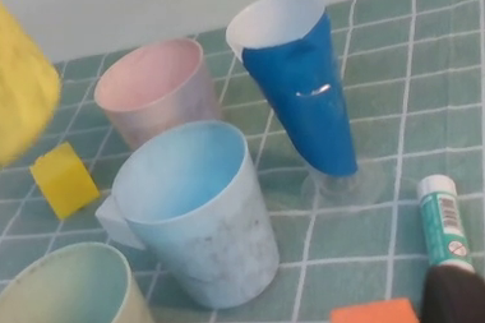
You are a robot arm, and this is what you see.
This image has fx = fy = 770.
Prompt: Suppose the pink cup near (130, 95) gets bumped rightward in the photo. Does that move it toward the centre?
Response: Yes.

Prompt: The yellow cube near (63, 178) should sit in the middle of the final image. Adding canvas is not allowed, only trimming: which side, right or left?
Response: Right.

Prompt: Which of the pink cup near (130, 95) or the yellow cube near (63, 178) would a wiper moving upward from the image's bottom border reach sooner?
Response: The yellow cube.

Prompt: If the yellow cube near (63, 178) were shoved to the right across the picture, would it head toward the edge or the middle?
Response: The middle.

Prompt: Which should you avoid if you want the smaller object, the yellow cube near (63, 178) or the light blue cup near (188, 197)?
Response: The light blue cup.

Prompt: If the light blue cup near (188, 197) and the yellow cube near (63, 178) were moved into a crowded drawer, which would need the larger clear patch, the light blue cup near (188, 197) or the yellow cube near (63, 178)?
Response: The light blue cup.

